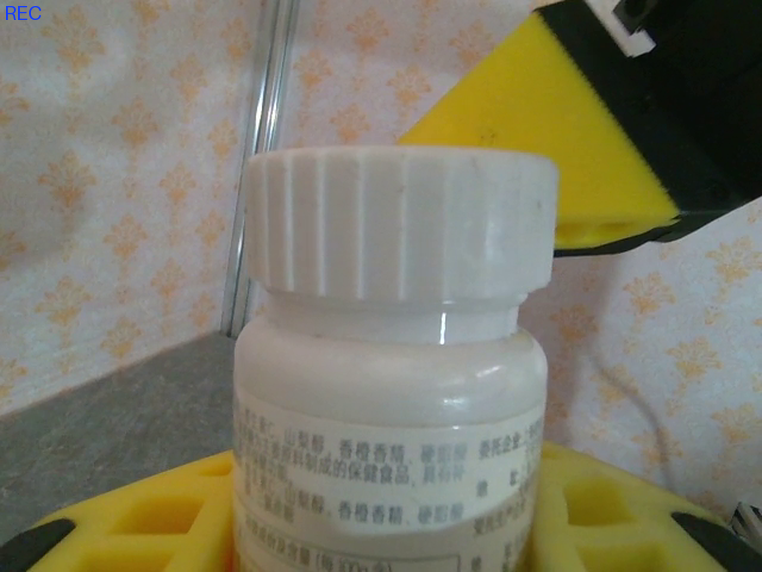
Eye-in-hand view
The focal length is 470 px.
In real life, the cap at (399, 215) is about 4 cm long.
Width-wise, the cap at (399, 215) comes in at 2 cm.
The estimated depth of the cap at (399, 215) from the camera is 5 cm.
